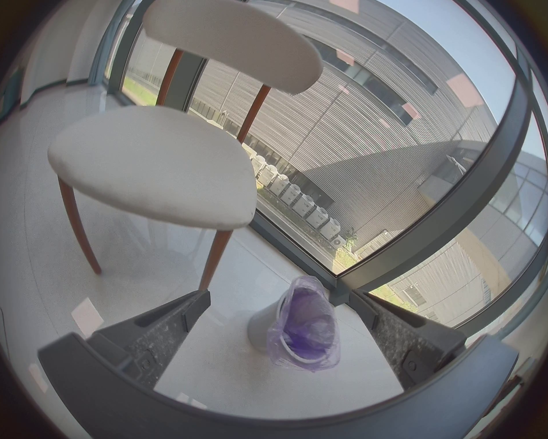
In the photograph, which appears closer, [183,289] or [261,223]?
[183,289]

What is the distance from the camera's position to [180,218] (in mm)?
159

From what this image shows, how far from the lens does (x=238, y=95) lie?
0.61m

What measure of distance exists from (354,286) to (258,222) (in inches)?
23.30

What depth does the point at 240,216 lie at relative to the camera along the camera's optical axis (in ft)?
0.68

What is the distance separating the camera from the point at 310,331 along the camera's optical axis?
39.0 centimetres

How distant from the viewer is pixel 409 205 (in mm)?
535

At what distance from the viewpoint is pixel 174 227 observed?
0.55m

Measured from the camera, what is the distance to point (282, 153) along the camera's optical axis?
0.68 metres

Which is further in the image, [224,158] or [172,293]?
[172,293]

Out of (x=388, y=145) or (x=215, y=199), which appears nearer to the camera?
(x=215, y=199)

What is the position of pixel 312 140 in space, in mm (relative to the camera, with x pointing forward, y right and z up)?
(604, 170, 351)

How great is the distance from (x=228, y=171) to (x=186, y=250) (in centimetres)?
43.3

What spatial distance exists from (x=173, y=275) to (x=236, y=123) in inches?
29.51

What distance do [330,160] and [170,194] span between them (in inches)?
25.00

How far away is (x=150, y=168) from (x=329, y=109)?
660mm

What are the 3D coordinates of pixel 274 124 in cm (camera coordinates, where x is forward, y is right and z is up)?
(63.3, 0.3, 44.4)

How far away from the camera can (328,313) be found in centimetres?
40.4

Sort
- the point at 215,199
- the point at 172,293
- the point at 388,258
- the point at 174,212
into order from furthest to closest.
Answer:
the point at 388,258 > the point at 172,293 > the point at 215,199 > the point at 174,212

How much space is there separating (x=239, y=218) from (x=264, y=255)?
0.55 metres

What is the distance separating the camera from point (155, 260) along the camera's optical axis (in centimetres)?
42.9

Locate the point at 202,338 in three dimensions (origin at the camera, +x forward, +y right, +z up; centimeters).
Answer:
(36.1, -22.4, -37.1)

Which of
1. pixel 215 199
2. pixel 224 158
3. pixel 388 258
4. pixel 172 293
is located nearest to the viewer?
pixel 215 199
